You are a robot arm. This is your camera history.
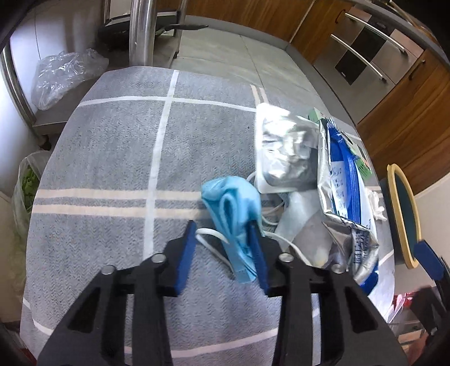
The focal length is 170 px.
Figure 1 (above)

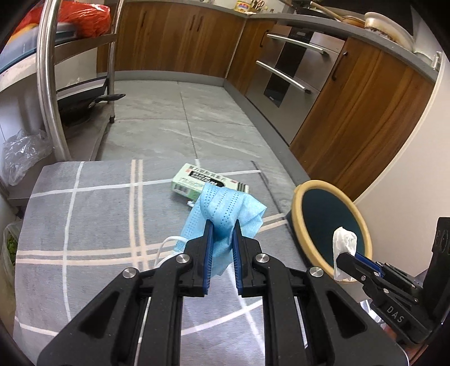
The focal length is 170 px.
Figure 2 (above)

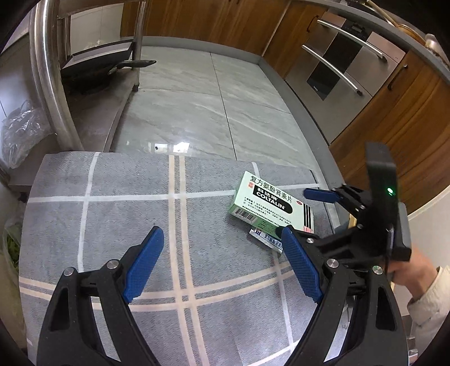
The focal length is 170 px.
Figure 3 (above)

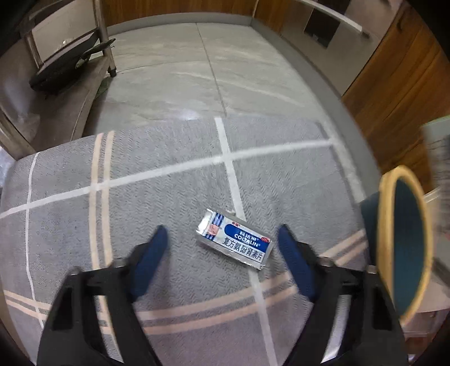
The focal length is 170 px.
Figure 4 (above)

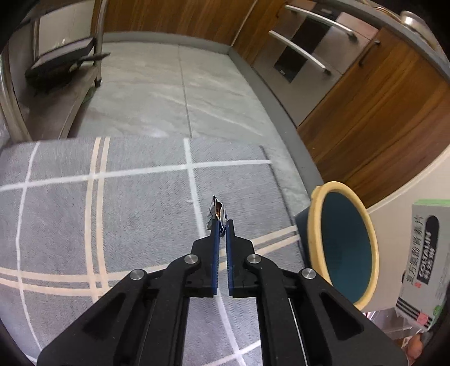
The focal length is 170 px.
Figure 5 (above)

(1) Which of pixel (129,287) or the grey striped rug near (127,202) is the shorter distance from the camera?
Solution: Going with pixel (129,287).
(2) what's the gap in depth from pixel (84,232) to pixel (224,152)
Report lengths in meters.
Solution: Pixel (224,152) is 0.125 metres farther back.
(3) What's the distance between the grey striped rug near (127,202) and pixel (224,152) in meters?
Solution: Somewhere around 0.157 metres.
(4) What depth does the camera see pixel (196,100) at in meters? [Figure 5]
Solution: Approximately 0.688 metres.
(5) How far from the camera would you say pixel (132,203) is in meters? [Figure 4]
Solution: That's 0.131 metres.
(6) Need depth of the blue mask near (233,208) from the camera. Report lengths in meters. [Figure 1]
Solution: It's about 0.108 metres away.
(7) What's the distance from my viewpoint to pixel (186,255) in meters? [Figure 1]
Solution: Looks like 0.085 metres.
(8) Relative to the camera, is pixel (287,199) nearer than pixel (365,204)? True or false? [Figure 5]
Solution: true
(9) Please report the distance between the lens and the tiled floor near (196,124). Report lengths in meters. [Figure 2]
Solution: Close to 0.899 metres.
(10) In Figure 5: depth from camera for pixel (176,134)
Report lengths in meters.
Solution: Pixel (176,134) sits about 0.554 metres away.
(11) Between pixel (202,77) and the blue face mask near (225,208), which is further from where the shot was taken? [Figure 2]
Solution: Pixel (202,77) is further.
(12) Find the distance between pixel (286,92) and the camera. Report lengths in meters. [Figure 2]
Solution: It's roughly 0.762 metres from the lens.
